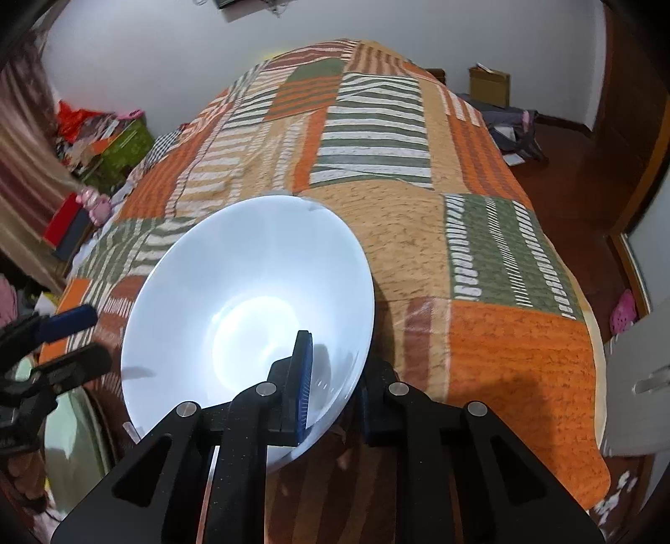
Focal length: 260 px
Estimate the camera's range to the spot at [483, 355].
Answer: 9.5 centimetres
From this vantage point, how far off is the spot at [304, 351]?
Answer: 9.8 centimetres
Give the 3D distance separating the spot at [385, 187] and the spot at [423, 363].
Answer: 14.2 centimetres
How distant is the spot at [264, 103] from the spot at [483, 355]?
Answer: 45.9 centimetres
